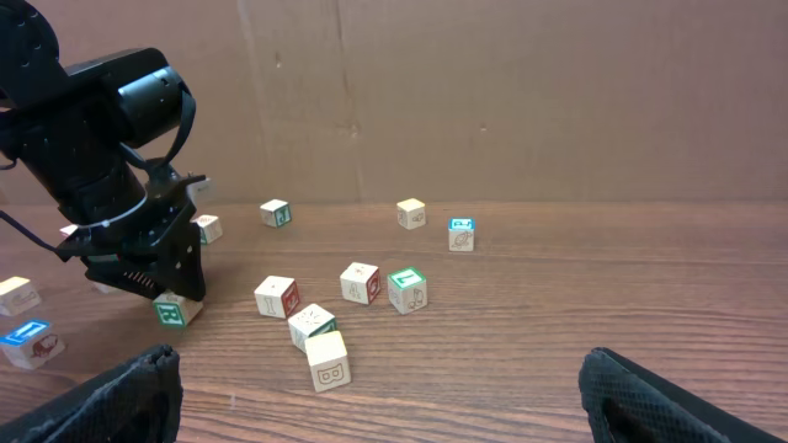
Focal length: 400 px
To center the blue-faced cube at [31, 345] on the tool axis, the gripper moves 32.2 centimetres left and 17.8 centimetres down.
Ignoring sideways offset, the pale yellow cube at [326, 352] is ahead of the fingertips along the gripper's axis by 16.8 centimetres.
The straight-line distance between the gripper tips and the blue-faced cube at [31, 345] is 42.0 centimetres.
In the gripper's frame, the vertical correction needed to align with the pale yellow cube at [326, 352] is 15.2 centimetres down.
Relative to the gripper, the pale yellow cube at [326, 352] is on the left.
